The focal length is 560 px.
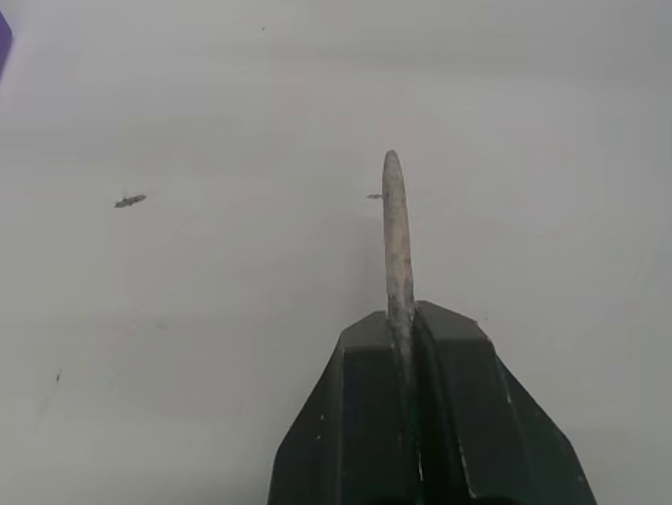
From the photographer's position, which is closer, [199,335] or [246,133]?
[199,335]

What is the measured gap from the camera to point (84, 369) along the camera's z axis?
11.5 centimetres

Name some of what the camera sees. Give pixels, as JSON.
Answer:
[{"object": "lace", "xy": [394, 239]}]

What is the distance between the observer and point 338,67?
6.42 inches

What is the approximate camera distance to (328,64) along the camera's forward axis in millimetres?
164

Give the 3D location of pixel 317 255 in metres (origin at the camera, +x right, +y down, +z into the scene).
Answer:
(-0.004, 0.001, 0.128)

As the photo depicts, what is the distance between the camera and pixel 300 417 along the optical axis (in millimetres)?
71

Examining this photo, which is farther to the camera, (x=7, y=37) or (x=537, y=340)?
(x=7, y=37)

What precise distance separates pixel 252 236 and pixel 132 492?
59 mm

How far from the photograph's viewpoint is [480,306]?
0.12 meters

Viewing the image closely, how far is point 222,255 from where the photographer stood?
0.13 meters

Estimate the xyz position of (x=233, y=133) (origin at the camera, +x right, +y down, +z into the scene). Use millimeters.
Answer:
(-27, -31, 150)

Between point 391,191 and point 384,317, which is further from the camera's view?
point 391,191

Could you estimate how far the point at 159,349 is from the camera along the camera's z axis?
0.12m

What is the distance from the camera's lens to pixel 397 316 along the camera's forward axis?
0.09 m

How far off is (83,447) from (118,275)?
38 mm

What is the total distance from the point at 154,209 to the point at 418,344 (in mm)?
82

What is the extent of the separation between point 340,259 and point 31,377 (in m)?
0.07
